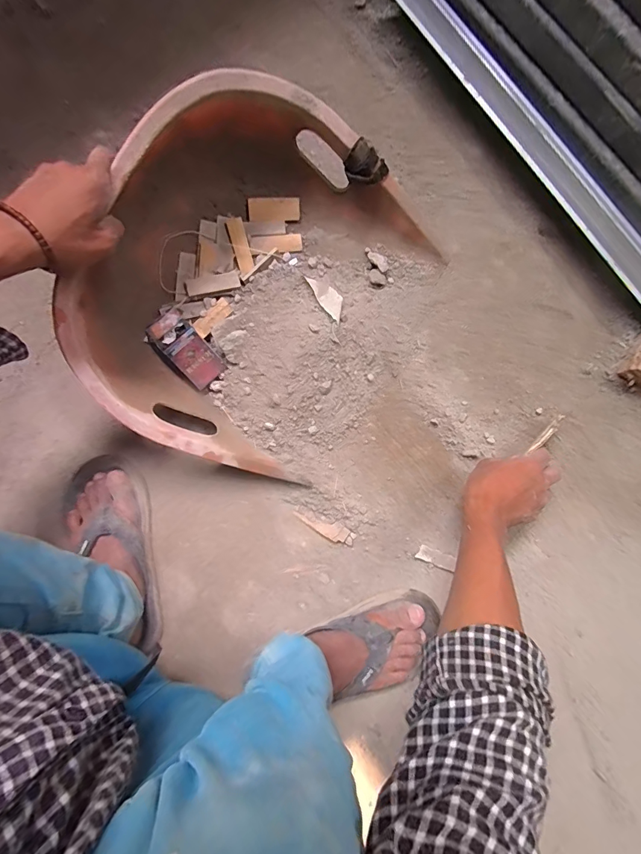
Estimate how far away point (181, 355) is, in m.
0.523
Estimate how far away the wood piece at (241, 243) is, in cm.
53.7
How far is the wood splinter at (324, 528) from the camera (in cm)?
55.3
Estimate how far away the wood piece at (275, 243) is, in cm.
54.3
